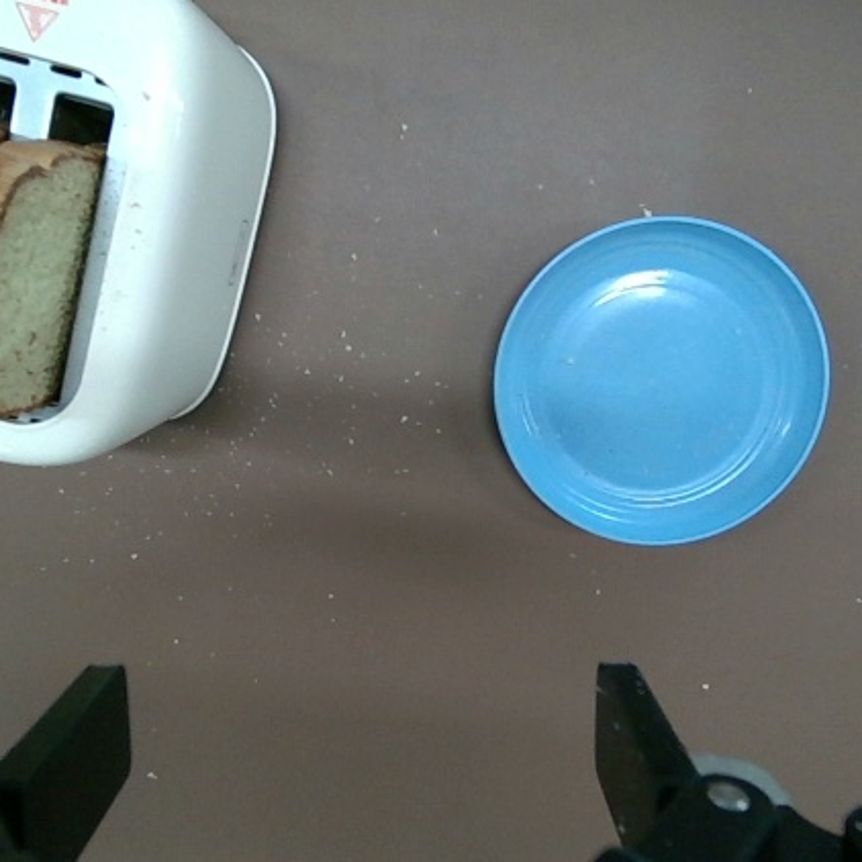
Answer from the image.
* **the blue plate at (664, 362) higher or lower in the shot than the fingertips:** Higher.
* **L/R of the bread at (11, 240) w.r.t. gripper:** Left.
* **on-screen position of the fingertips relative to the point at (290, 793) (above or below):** Above.
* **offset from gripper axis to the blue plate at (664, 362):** Right: 16.3 cm, then up: 4.5 cm.
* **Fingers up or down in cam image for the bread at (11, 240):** Up.
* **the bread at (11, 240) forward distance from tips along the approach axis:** 11.7 cm.
